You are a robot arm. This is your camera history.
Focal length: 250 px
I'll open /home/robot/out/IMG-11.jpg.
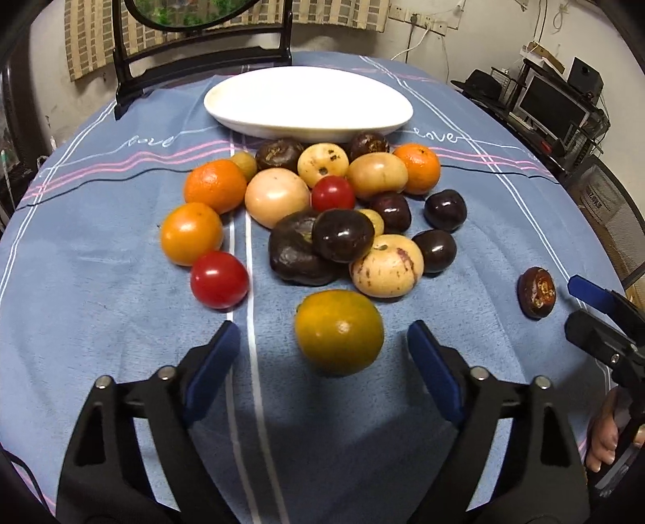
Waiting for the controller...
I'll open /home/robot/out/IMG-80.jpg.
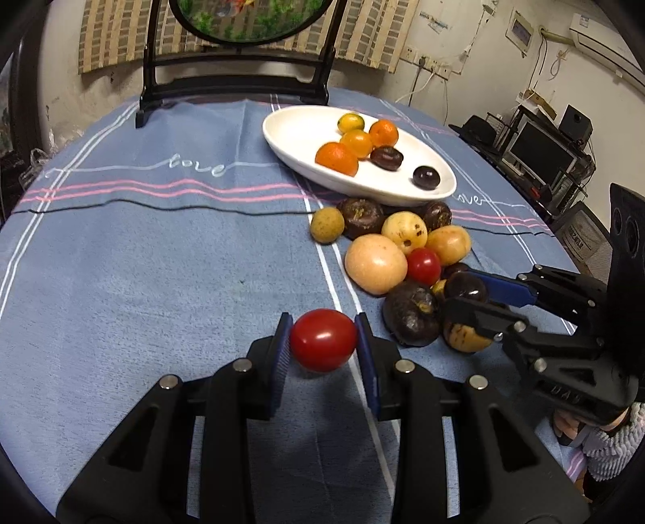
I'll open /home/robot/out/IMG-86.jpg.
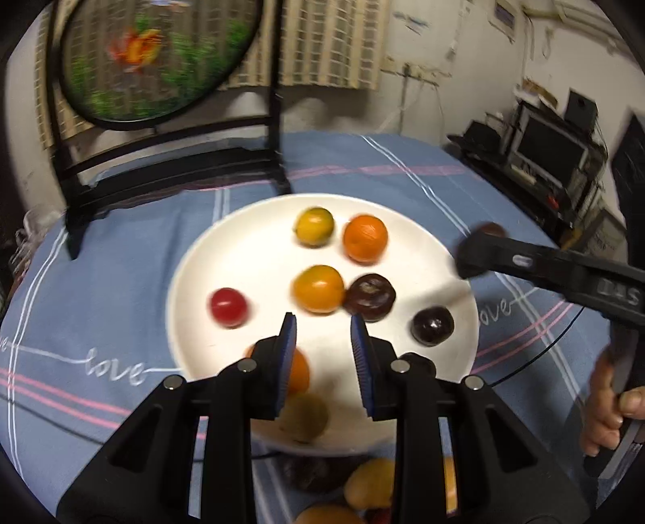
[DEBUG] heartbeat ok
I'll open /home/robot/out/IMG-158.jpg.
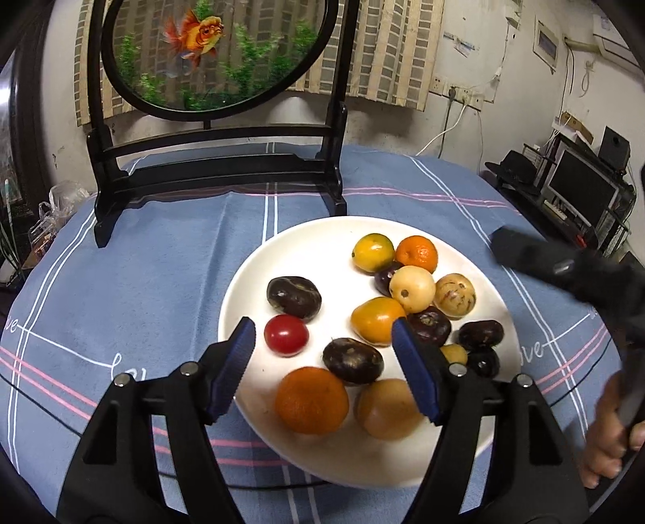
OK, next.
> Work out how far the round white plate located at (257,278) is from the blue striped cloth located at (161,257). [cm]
Around 12.6 cm.
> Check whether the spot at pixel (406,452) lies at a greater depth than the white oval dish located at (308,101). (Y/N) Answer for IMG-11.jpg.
N.
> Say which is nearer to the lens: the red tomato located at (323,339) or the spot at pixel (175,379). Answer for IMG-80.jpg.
The spot at pixel (175,379).
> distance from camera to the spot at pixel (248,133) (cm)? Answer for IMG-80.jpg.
Around 29.1 cm.
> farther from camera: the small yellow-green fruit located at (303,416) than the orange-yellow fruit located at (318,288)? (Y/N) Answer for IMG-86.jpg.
N.
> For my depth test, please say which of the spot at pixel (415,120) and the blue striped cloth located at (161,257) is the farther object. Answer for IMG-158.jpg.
The spot at pixel (415,120).
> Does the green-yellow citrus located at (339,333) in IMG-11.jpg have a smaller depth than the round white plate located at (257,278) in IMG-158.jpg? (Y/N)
Y.
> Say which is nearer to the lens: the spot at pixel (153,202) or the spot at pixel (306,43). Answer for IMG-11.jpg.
The spot at pixel (153,202).
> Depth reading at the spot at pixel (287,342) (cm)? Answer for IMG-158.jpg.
Around 16.1 cm.
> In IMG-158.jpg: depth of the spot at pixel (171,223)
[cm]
Around 27.5 cm.
